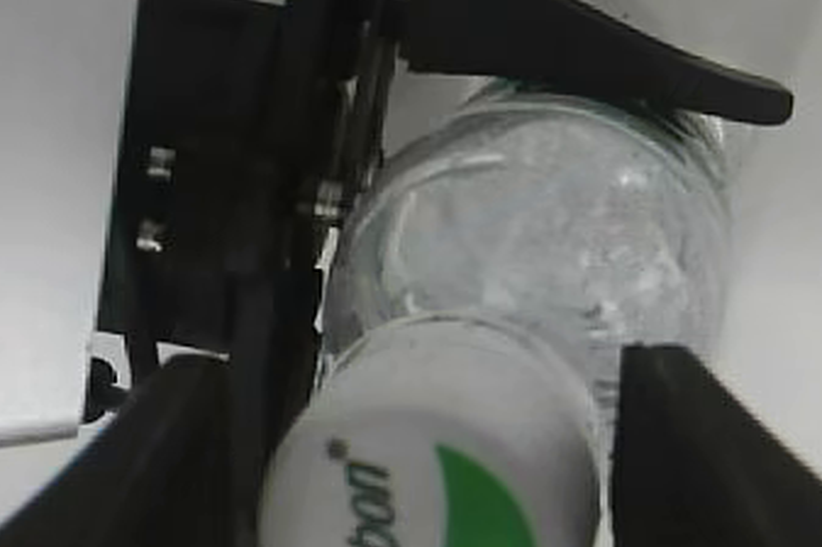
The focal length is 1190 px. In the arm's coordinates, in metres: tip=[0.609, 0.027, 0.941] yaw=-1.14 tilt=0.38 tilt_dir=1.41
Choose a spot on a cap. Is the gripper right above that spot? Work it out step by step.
Cap: pixel (430, 545)
Going straight down, the gripper lands at: (424, 437)
Gap right in the picture ~ 0.005 m
Gap up in the picture ~ -0.003 m
Picture right, in the arm's axes = (cos(yaw), sin(yaw)) = (cos(-1.14), sin(-1.14)) = (0.418, -0.909)
Picture up, in the arm's axes = (-sin(yaw), cos(yaw)) = (0.909, 0.418)
Move = gap right * picture right + gap up * picture up = 0.005 * (0.418, -0.909) + (-0.003) * (0.909, 0.418) = (-0.001, -0.006) m
Goal = tip + move = (0.609, 0.027) + (-0.001, -0.006) = (0.608, 0.021) m
Length of the move = sqrt((-0.001)**2 + (-0.006)**2) = 0.006 m
Lined up (within 0.02 m)? 0.006 < 0.02, so yes
